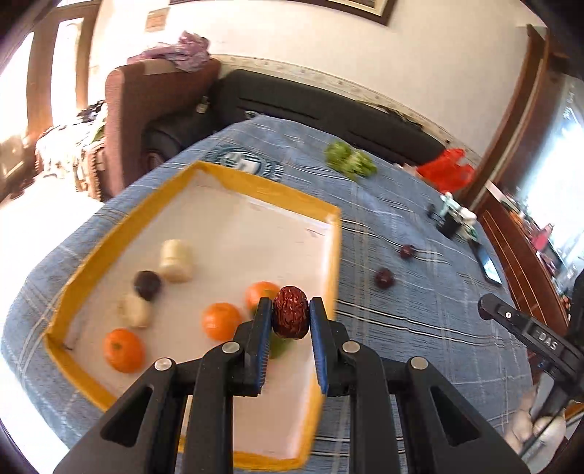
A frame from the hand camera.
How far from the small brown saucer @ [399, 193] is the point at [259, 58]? Not in the image.
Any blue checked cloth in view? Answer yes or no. Yes.
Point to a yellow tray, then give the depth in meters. [204, 170], 0.309 m
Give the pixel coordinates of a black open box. Not in view.
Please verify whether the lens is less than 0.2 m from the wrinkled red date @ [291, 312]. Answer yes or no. Yes.
